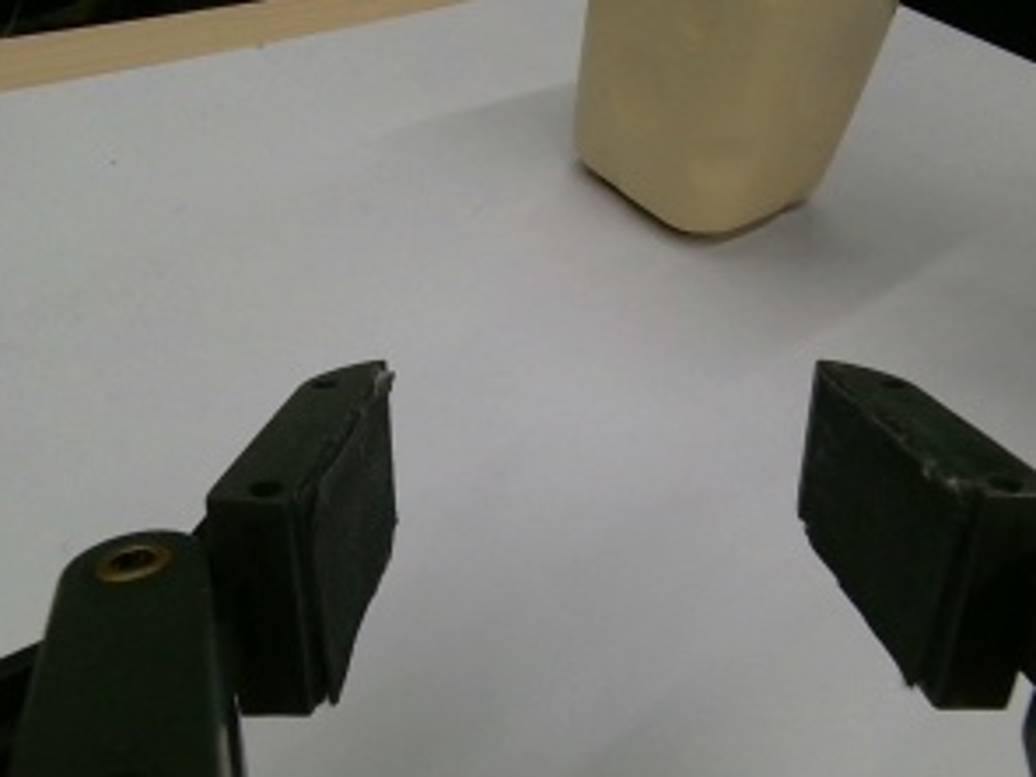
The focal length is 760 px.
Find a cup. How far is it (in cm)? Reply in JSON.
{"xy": [722, 106], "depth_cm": 24.4}
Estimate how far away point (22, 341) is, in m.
0.216
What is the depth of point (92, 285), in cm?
23.4
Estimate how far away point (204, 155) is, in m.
0.290
